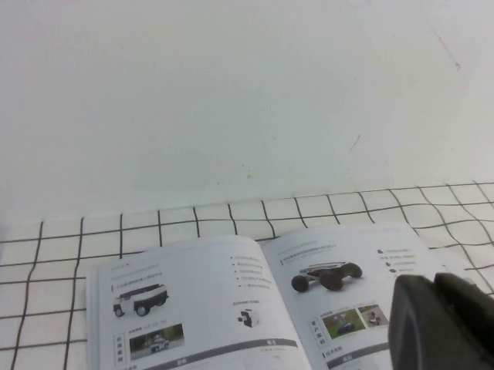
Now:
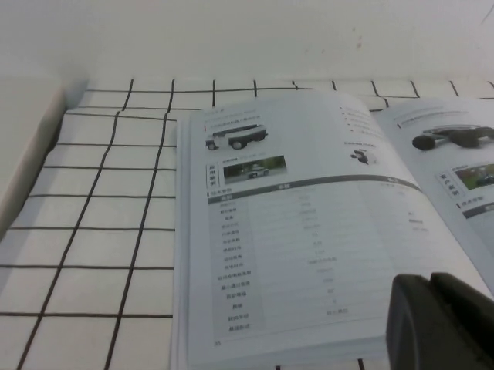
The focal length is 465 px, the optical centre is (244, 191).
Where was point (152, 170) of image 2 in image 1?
[65, 344]
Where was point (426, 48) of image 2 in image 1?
[304, 172]
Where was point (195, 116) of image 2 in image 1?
[103, 270]
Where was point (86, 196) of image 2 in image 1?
out of view
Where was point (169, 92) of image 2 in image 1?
[78, 236]
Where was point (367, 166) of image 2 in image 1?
[251, 329]
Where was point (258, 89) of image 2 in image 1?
[162, 225]
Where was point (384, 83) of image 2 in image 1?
[273, 203]
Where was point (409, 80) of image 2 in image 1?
[293, 197]
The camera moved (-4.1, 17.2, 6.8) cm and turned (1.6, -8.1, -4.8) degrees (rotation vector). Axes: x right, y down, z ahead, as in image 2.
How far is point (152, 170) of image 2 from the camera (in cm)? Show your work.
In image 1: (65, 344)
Lens distortion: small
Corrected for the turn = (65, 344) rotated by (-1.6, 8.1, 4.8) degrees = (124, 339)
Shift in y = 339 - 170 = 169 px
Pixels from centre = 339 - 191 = 148 px
Depth = (focal length * move down - pixels from centre * move ahead) / shift = (465 * 17.2 - 148 * 6.8) / 169 = (7998 - 1006.4) / 169 = 6991.6 / 169 = 41.4 cm
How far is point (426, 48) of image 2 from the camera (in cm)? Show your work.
In image 1: (304, 172)
Lens distortion: small
Corrected for the turn = (304, 172) rotated by (-1.6, 8.1, 4.8) degrees = (373, 193)
Shift in y = 193 - 48 = 145 px
Pixels from centre = 193 - 191 = 2 px
Depth = (focal length * move down - pixels from centre * move ahead) / shift = (465 * 17.2 - 2 * 6.8) / 145 = (7998 - 13.6) / 145 = 7984.4 / 145 = 55.1 cm
